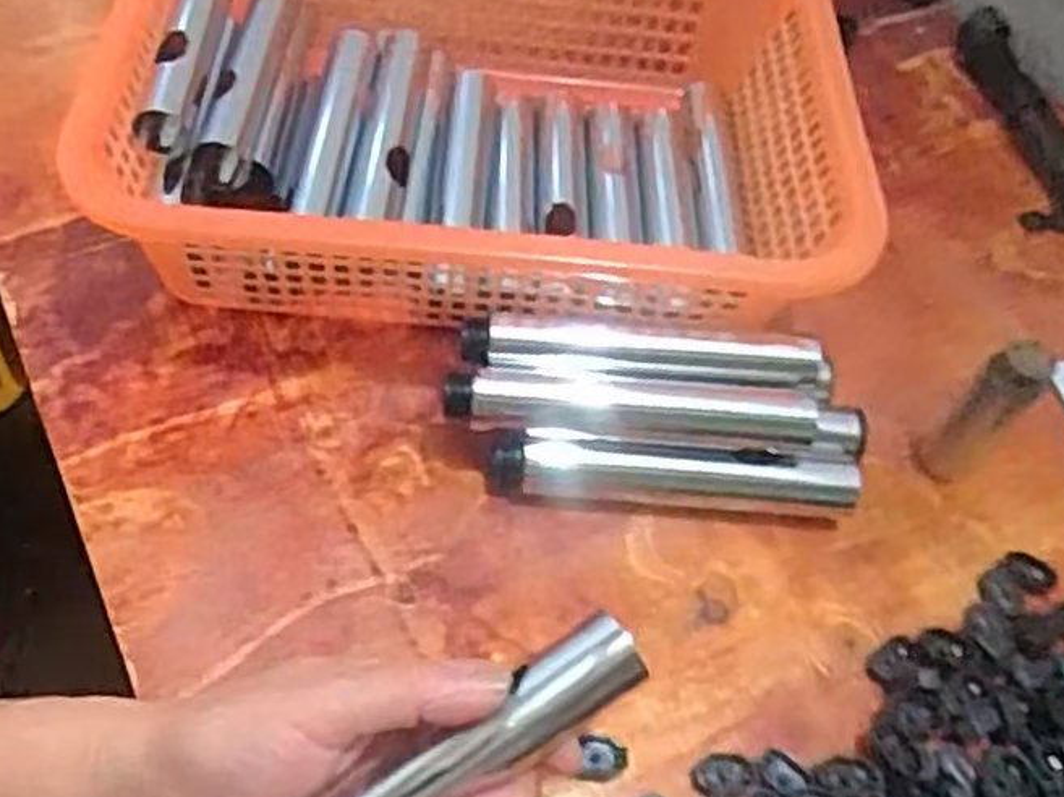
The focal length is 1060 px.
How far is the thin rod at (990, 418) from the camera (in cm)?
43.9
